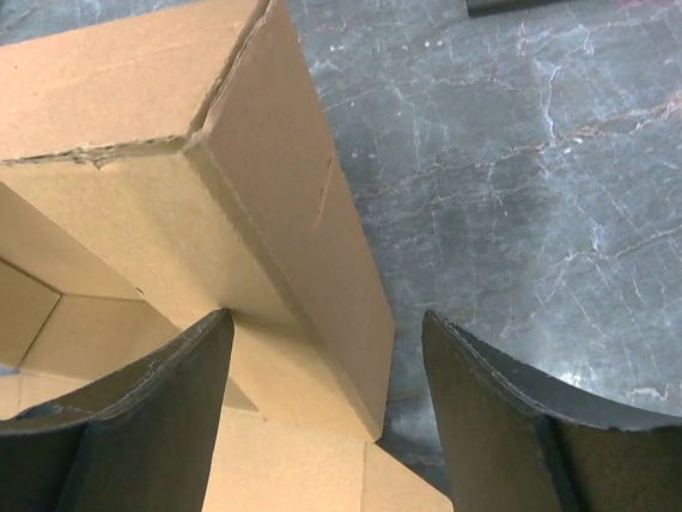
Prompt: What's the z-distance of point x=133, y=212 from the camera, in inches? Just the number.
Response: 4.5

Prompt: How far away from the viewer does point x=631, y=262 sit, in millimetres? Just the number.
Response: 222

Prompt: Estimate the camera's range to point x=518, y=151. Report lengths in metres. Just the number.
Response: 0.247

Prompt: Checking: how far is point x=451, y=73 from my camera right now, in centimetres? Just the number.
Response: 26.6

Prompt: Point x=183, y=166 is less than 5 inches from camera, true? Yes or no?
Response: yes

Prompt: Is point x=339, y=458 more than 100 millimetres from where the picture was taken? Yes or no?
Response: yes

